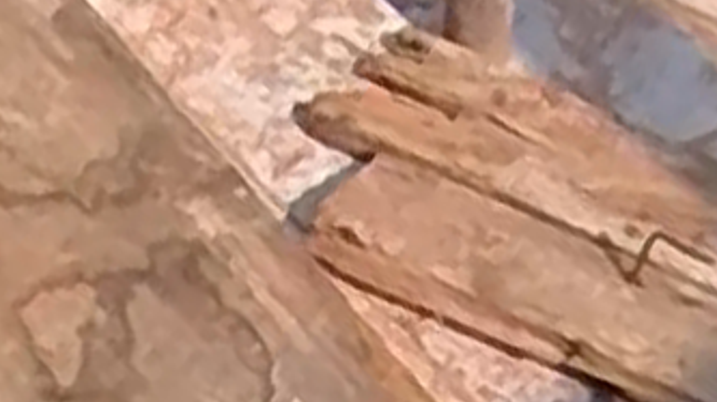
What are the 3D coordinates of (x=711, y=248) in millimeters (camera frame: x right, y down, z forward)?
(184, 25, 873)

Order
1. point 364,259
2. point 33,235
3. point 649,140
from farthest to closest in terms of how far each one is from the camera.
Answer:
point 649,140, point 364,259, point 33,235

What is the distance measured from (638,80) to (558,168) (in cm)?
13.8

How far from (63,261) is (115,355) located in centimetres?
5.9

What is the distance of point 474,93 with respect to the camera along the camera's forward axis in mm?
970

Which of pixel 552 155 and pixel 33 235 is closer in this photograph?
pixel 33 235

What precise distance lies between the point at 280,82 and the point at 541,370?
266 millimetres

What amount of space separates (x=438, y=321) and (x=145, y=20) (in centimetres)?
31.0

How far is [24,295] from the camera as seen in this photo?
29.46 inches

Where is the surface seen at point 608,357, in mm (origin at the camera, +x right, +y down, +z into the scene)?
(120, 75, 808)

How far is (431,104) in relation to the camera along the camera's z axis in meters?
0.970

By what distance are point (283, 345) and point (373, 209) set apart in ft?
0.529

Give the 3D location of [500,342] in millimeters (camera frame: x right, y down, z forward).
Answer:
(71, 71, 843)

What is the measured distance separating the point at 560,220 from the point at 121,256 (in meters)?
0.252

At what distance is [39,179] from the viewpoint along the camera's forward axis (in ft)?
2.615

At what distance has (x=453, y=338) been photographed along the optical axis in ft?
2.799

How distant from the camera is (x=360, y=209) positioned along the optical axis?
0.883 metres

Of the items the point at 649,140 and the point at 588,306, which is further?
the point at 649,140

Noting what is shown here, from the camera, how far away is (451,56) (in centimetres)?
99.8

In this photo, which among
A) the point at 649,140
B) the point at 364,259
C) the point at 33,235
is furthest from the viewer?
the point at 649,140

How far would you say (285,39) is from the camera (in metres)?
1.037

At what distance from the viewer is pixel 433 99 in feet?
3.191
